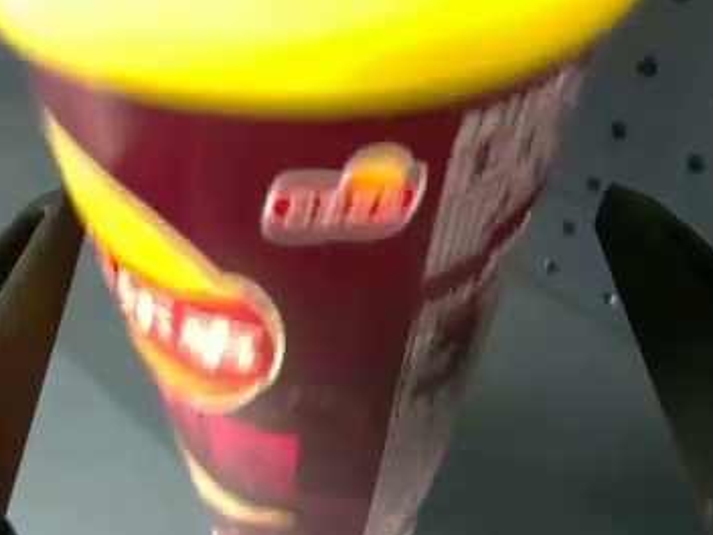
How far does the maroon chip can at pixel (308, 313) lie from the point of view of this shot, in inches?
3.0

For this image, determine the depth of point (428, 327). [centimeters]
8.6

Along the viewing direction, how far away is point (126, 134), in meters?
0.056

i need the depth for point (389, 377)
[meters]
0.092

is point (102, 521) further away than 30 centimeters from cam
No.

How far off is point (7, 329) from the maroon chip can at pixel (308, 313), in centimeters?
4.3

